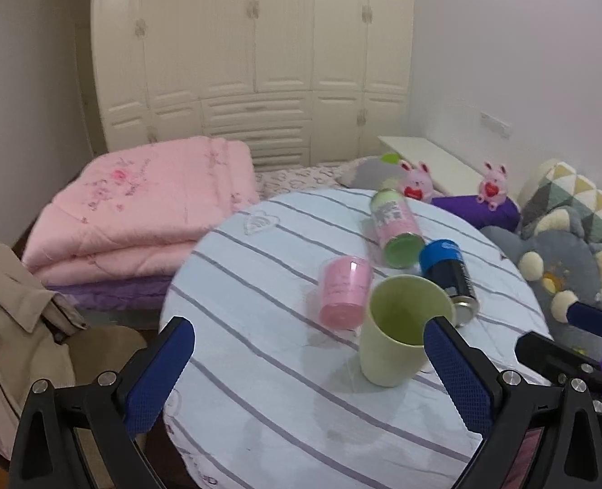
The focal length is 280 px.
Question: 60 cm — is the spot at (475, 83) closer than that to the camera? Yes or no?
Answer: no

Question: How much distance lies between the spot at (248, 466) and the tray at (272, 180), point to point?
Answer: can't see any tray

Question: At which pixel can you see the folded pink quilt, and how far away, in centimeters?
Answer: (150, 208), 83.4 cm

